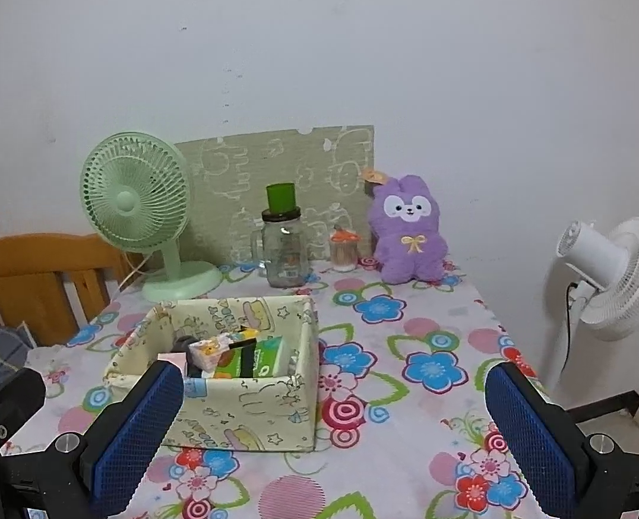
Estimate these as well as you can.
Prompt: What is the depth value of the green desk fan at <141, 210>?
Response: 0.55 m

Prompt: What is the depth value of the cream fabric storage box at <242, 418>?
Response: 0.30 m

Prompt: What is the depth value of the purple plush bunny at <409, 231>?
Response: 0.65 m

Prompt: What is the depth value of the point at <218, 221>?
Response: 0.79 m

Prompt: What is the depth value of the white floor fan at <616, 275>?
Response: 0.58 m

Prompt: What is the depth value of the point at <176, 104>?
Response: 0.70 m

